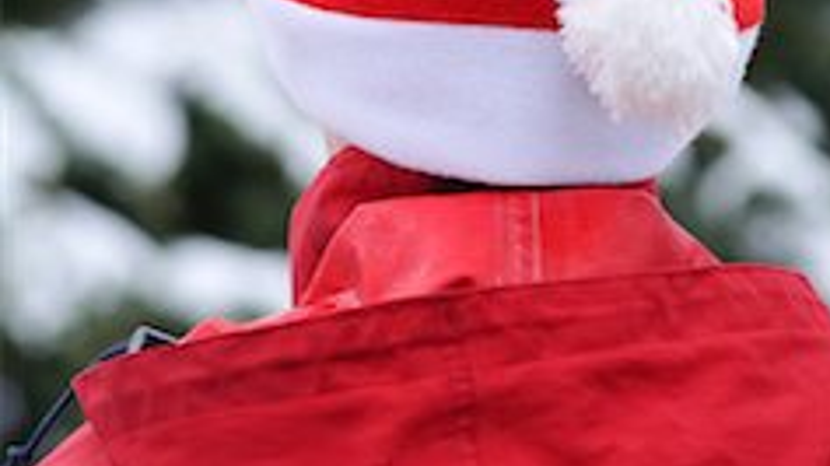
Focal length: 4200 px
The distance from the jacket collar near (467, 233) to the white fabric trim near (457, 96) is 0.06 m.
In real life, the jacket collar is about 0.16 m long.
